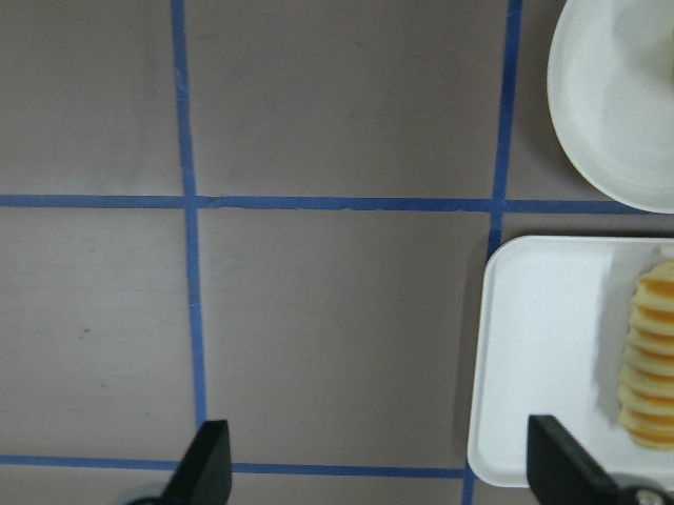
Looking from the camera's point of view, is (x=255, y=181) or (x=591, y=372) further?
(x=591, y=372)

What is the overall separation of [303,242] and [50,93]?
0.724 feet

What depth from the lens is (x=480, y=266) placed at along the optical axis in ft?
1.278

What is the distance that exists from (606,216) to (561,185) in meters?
0.043

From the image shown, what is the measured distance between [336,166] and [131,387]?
261 mm

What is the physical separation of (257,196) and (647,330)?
31.0 cm

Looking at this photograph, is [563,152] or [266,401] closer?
[563,152]

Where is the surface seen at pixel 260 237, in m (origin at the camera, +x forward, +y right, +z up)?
(0.389, -0.062, 0.012)

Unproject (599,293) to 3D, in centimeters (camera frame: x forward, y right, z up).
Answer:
(39.0, 20.7, -3.2)

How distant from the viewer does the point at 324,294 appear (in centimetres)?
39.9

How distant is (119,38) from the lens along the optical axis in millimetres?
355

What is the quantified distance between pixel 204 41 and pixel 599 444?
46.0cm

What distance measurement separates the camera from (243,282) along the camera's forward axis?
399mm

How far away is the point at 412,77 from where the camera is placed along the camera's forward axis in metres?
0.356

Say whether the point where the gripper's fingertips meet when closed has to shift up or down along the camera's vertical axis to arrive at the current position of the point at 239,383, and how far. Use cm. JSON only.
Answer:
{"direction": "down", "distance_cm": 5.5}

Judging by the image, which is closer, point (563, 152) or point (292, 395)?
point (563, 152)

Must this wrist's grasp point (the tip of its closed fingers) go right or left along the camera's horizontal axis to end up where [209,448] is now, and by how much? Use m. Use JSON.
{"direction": "left", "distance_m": 0.046}

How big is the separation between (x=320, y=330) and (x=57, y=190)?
0.776ft

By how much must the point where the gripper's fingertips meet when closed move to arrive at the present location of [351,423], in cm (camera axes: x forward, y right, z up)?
(26.8, -0.1, -9.2)

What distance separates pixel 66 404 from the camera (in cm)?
43.1

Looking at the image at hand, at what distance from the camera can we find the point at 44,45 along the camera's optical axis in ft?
1.172

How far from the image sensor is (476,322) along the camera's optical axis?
0.401 metres

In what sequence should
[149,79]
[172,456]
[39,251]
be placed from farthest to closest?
1. [172,456]
2. [39,251]
3. [149,79]

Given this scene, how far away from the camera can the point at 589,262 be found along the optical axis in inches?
15.11

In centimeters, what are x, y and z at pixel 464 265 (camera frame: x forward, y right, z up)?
(39.0, 10.0, -1.0)

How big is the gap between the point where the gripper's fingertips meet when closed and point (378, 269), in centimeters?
23.8

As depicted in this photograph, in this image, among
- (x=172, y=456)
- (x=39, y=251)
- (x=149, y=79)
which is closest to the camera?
(x=149, y=79)
